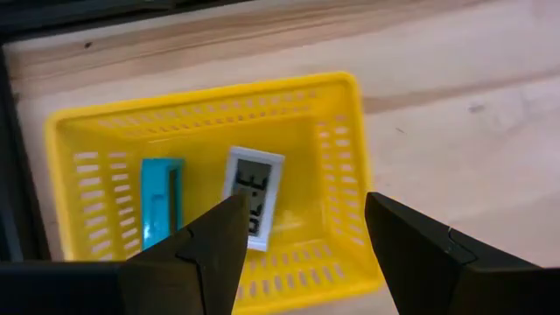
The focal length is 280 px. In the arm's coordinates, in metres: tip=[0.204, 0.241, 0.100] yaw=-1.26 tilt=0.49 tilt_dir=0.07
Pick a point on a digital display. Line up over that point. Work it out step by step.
Digital display: pixel (254, 171)
Going straight down, the gripper lands at: (282, 203)
Offset right in the image ≈ -0.020 m
Offset up in the image ≈ 0.021 m
Image right, in the arm's axes = (cos(yaw), sin(yaw)) = (cos(-1.26), sin(-1.26)) = (0.306, -0.952)
Image up, in the arm's axes = (-sin(yaw), cos(yaw)) = (0.952, 0.306)
Move = offset right · image right + offset up · image up = -0.020 · (0.306, -0.952) + 0.021 · (0.952, 0.306) = (0.014, 0.025) m
New position = tip + move = (0.204, 0.241) + (0.014, 0.025) = (0.218, 0.266) m
Length of the move = √(0.014² + 0.025²) = 0.029 m
Lined up already (within 0.02 m)? 0.029 ≥ 0.02, so no
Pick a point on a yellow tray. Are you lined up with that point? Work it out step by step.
Yellow tray: pixel (290, 117)
Going straight down, the gripper lands at: (282, 203)
Offset right in the image ≈ 0.005 m
Offset up in the image ≈ 0.058 m
Image right, in the arm's axes = (cos(yaw), sin(yaw)) = (cos(-1.26), sin(-1.26)) = (0.306, -0.952)
Image up, in the arm's axes = (-sin(yaw), cos(yaw)) = (0.952, 0.306)
Move = offset right · image right + offset up · image up = 0.005 · (0.306, -0.952) + 0.058 · (0.952, 0.306) = (0.057, 0.013) m
New position = tip + move = (0.204, 0.241) + (0.057, 0.013) = (0.261, 0.254) m
Length of the move = √(0.057² + 0.013²) = 0.058 m
Lined up (within 0.02 m)? 0.058 ≥ 0.02, so no
